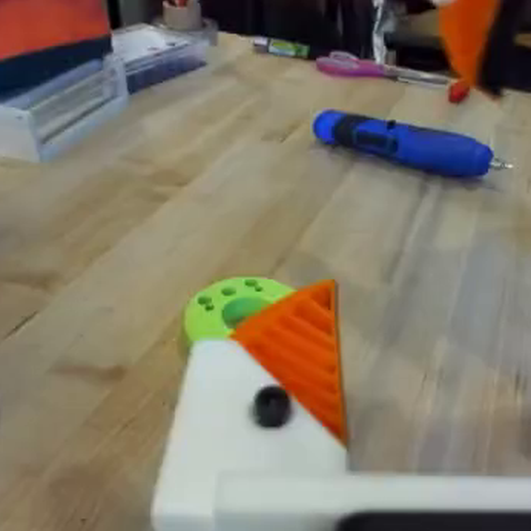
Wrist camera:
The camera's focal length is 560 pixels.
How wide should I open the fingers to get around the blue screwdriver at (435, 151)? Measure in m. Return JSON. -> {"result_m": 0.045}
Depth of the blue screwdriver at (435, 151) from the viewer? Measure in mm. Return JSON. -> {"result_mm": 608}
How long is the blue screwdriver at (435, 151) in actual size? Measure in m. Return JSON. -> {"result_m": 0.240}
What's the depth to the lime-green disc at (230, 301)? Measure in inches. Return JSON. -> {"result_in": 15.6}
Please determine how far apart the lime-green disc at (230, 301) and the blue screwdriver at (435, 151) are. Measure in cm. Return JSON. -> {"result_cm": 32.1}
